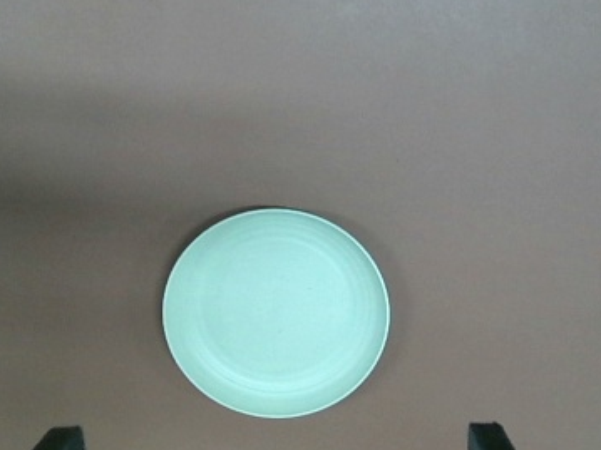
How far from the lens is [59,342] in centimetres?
68.5

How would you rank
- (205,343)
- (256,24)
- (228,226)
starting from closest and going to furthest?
(256,24) → (228,226) → (205,343)

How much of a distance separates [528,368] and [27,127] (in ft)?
1.839

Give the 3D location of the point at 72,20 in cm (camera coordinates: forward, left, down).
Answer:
(59.1, 20.8, -18.7)

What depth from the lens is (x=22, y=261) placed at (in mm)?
660

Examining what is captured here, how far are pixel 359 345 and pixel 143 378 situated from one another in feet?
0.760

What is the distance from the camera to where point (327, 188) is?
63.0 centimetres

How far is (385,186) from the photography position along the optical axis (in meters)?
0.628

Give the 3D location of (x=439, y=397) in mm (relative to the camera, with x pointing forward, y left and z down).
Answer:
(694, -148, 184)

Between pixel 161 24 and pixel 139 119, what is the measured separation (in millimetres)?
91

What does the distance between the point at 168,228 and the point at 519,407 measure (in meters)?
0.417

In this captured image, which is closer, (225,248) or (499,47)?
(499,47)

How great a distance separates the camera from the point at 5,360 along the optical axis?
2.274ft

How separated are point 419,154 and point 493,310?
0.182 m

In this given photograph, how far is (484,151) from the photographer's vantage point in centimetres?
61.5

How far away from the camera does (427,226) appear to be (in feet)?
2.095

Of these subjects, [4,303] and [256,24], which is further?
[4,303]

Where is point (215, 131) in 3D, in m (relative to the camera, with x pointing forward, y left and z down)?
(0.617, 0.081, -0.090)

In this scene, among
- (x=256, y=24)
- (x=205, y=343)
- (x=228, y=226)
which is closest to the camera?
(x=256, y=24)

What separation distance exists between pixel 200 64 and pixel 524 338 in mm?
429

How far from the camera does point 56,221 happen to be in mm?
647

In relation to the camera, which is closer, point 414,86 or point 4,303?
point 414,86

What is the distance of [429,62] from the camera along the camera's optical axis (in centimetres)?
59.3
